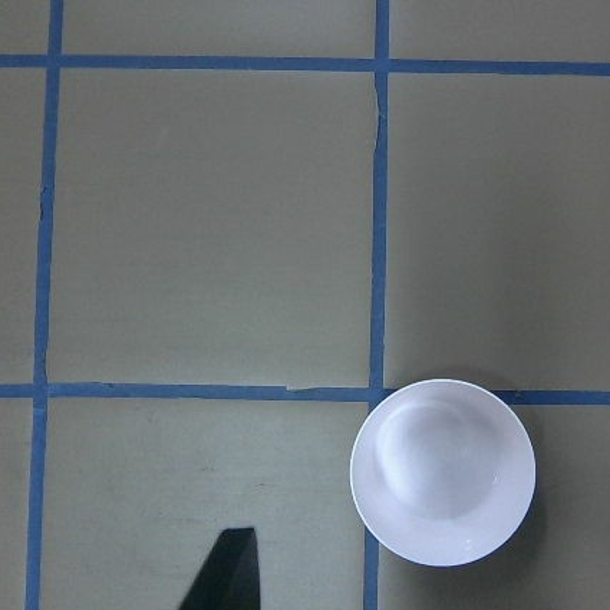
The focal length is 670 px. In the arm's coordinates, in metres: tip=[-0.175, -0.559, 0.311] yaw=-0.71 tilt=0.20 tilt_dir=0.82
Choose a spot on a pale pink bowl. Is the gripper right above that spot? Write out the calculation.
Pale pink bowl: pixel (442, 471)
Spot straight below the gripper: (423, 420)
Error right in the image: about 0.014 m
Error up in the image: about -0.036 m
Image right, in the arm's axes = (cos(yaw), sin(yaw)) = (cos(-0.71), sin(-0.71)) = (0.758, -0.652)
Image up, in the arm's axes = (-sin(yaw), cos(yaw)) = (0.652, 0.758)
Move = error right * image right + error up * image up = 0.014 * (0.758, -0.652) + (-0.036) * (0.652, 0.758) = (-0.013, -0.036) m
New position = tip + move = (-0.175, -0.559) + (-0.013, -0.036) = (-0.188, -0.595) m
Length of the move = sqrt((-0.013)^2 + (-0.036)^2) = 0.038 m
Lined up (within 0.02 m)? 0.038 >= 0.02, so no
